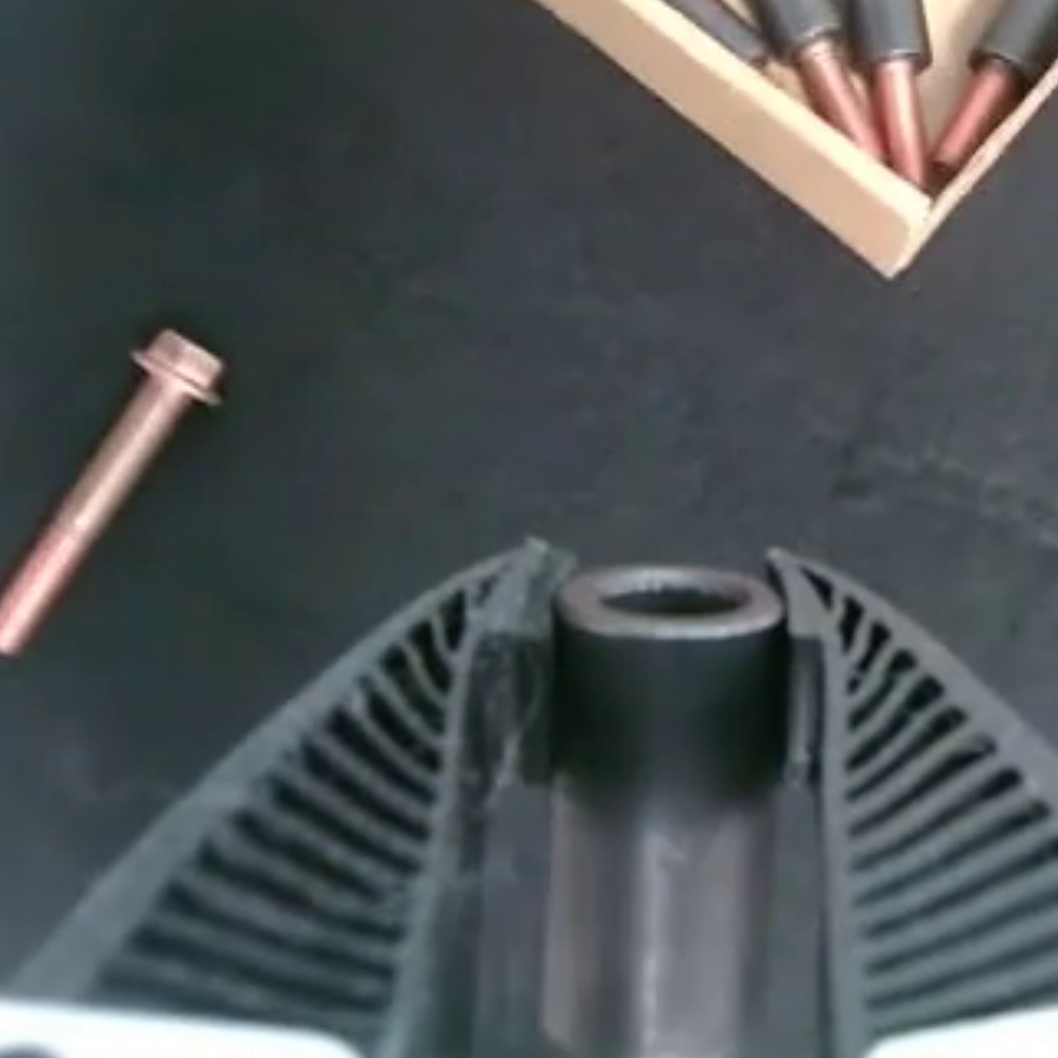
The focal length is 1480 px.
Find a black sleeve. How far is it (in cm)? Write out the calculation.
Location: (667, 861)
Opposite edges: (551, 815), (775, 826)
Apparent size = sqrt((775 - 551)^2 + (826 - 815)^2) = 224 px
Real size ≈ 1.9 cm
Distance = focal length * real size / apparent size = 1480 * 1.9 / 224 = 12.6 cm
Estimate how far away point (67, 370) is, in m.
0.333
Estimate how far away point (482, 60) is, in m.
0.354
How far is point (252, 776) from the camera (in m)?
0.100
